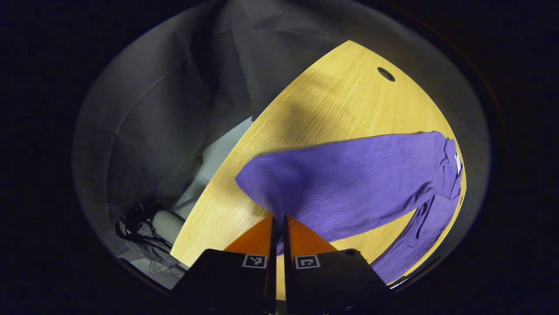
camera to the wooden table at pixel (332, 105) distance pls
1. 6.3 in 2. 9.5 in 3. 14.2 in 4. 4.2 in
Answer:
1
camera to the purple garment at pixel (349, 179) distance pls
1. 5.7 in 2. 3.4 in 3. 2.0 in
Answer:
1
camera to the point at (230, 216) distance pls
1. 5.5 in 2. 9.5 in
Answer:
1
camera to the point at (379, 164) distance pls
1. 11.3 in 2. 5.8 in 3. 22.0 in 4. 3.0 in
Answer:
2
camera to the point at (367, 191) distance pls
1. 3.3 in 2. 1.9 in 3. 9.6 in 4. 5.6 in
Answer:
4
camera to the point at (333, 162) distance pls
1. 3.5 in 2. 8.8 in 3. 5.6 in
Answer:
3
